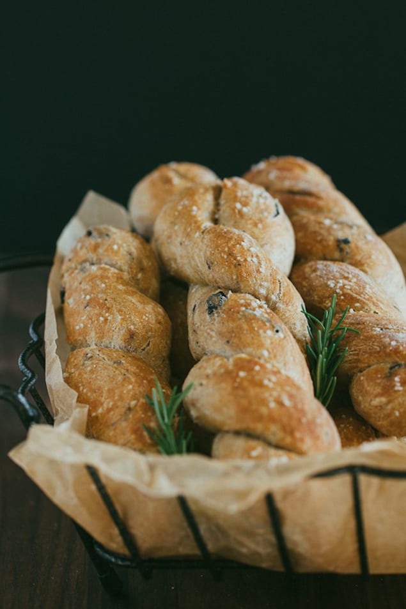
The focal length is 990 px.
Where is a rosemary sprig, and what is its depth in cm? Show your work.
Position in the image: (326, 350)
Edge pixels: (322, 402), (334, 294)
Size in the image = √((334 - 322)² + (402 - 294)²) = 109 px
Actual size ≈ 5.0 cm
Depth = focal length × actual size / size in the image = 990 × 5.0 / 109 = 45.4 cm
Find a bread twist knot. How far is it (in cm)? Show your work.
Position in the image: (243, 321)
Edge pixels: (209, 187), (274, 455)
Size in the image = √((274 - 209)² + (455 - 187)²) = 276 px
Actual size ≈ 12.4 cm
Depth = focal length × actual size / size in the image = 990 × 12.4 / 276 = 44.5 cm
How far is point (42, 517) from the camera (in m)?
0.483
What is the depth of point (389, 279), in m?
0.529
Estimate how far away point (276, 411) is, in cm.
39.6
